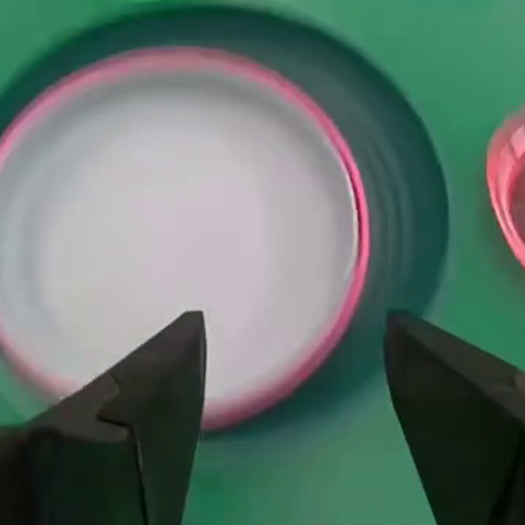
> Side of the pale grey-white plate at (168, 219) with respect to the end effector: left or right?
Confirmed: left.
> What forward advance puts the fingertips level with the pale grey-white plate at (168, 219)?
About 0.135 meters along the axis.
